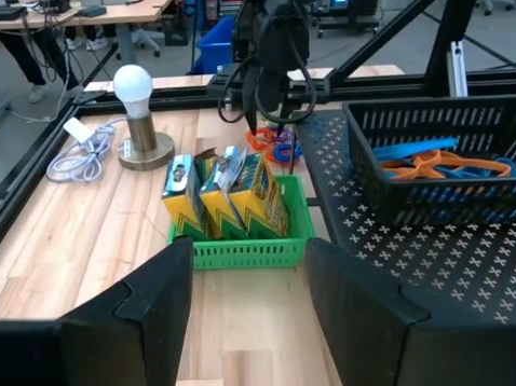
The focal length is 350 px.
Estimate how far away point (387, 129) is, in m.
0.303
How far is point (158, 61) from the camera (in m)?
3.021
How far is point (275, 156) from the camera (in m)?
0.559
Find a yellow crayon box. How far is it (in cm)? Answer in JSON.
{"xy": [256, 193], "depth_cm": 36.7}
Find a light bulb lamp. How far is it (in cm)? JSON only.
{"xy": [146, 150], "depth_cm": 57.6}
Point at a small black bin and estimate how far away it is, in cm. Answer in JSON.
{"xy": [503, 126], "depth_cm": 29.5}
